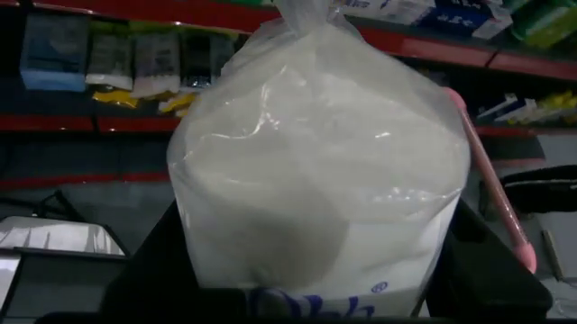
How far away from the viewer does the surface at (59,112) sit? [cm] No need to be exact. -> 68 centimetres
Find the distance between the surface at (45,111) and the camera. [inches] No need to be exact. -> 27 inches
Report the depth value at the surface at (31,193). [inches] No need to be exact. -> 40 inches
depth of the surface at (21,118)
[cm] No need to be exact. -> 67 centimetres
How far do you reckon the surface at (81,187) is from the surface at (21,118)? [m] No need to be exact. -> 0.40 metres
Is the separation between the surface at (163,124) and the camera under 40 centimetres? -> no
